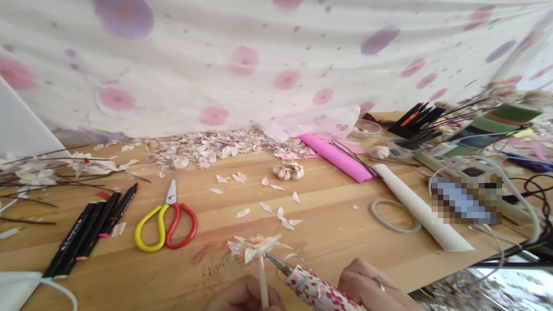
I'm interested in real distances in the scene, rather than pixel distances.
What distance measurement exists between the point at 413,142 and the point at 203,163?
64.9 cm

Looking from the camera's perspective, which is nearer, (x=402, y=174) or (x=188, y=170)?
(x=188, y=170)

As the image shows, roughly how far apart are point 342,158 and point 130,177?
0.56 m

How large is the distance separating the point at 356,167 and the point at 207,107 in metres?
0.47

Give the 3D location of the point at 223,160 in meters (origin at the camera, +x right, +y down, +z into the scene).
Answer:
(-0.147, 0.020, 0.467)

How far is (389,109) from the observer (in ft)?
2.94

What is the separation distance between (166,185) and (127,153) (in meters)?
0.19

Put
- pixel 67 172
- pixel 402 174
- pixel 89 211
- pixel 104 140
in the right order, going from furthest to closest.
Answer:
pixel 402 174 → pixel 104 140 → pixel 67 172 → pixel 89 211

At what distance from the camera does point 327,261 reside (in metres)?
0.32

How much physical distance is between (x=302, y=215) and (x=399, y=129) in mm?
663

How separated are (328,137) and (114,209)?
2.162ft

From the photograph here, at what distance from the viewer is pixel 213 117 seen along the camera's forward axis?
52.5cm

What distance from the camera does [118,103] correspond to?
14.46 inches

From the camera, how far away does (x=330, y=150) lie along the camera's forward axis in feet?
1.90

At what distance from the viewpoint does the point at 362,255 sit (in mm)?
350

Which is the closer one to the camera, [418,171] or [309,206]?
[309,206]

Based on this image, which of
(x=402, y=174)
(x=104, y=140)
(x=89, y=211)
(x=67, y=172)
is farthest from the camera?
(x=402, y=174)

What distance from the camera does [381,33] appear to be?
0.53 metres

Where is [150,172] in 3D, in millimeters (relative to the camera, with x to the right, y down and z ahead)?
(-309, 56, 379)

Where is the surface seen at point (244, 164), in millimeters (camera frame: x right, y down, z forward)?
(-89, 32, 472)

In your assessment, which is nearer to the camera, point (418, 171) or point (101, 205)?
point (101, 205)

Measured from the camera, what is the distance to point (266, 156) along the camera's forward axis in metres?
0.52

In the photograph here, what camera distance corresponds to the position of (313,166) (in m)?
0.53
